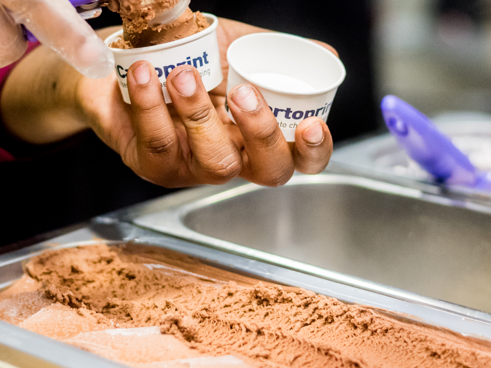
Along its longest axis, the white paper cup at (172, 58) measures 2.1 inches.
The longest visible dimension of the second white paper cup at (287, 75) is 2.5 inches.
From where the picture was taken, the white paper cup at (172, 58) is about 27.8 inches away.
